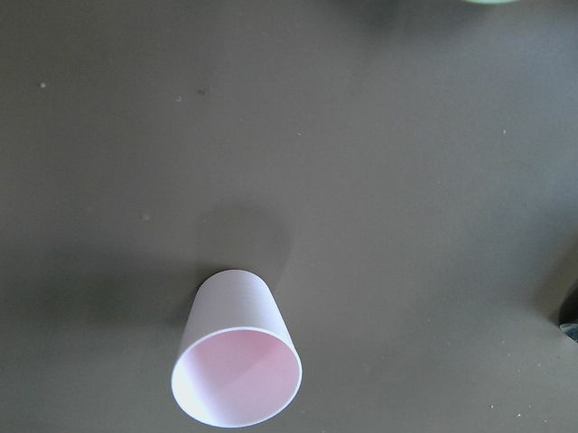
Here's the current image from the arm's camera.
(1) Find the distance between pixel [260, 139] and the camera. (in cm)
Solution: About 27 cm
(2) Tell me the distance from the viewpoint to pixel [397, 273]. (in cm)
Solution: About 33 cm
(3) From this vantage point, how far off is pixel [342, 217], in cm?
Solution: About 31 cm
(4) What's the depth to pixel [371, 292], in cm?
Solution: About 34 cm
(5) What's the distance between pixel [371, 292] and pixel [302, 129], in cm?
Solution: About 15 cm
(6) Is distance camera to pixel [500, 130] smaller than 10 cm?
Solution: No
